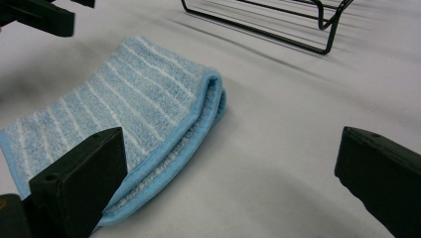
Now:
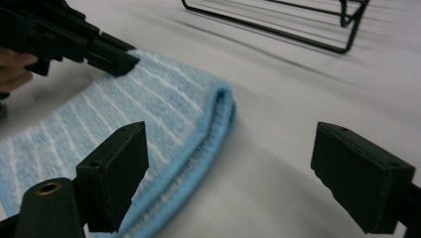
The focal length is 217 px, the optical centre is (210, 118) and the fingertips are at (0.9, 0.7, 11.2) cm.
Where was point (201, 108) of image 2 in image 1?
[194, 95]
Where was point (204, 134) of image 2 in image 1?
[196, 116]
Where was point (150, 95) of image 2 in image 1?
[149, 83]
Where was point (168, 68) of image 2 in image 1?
[166, 60]
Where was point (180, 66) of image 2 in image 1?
[177, 59]
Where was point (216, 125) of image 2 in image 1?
[207, 109]
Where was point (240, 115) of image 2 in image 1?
[230, 105]
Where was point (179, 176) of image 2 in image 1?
[171, 152]
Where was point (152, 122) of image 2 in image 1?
[150, 106]
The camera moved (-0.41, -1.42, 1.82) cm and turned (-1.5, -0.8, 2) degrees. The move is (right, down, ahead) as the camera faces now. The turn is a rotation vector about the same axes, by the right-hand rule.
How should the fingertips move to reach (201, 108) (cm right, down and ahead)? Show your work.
Match in image 1: (194, 95)
Lens distortion: small
Corrected for the turn = (194, 95) rotated by (1.5, 0.8, -2) degrees = (196, 90)
Shift in y = 90 - 108 = -18 px
Pixels from centre = 90 - 118 = -28 px
Depth = (focal length * move down - pixels from centre * move ahead) / shift = (217 * (-1.42) - (-28) * 1.82) / (-18) = (-308.14 - (-50.96)) / (-18) = -257.18 / (-18) = 14.3 cm
Right of the camera = (x - centre x) * depth / focal length = (201 - 210) * 14.3 / 217 = -0.6 cm
Down from the camera = (y - centre y) * depth / focal length = (108 - 118) * 14.3 / 217 = -0.7 cm
Offset = (right, down, depth) - fingertips = (-0.6, -0.7, 14.3) - (0.9, 0.7, 11.2) = (-1.5, -1.4, 3.1) cm
Between the fingers? no
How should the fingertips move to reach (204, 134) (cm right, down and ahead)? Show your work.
Match in image 1: (196, 116)
Lens distortion: small
Corrected for the turn = (196, 116) rotated by (1.5, 0.8, -2) degrees = (199, 111)
Shift in y = 111 - 134 = -23 px
Pixels from centre = 111 - 118 = -7 px
Depth = (focal length * move down - pixels from centre * move ahead) / shift = (217 * (-1.42) - (-7) * 1.82) / (-23) = (-308.14 - (-12.74)) / (-23) = -295.4 / (-23) = 12.8 cm
Right of the camera = (x - centre x) * depth / focal length = (204 - 210) * 12.8 / 217 = -0.4 cm
Down from the camera = (y - centre y) * depth / focal length = (134 - 118) * 12.8 / 217 = 0.9 cm
Offset = (right, down, depth) - fingertips = (-0.4, 0.9, 12.8) - (0.9, 0.7, 11.2) = (-1.3, 0.2, 1.6) cm
Between the fingers? maybe
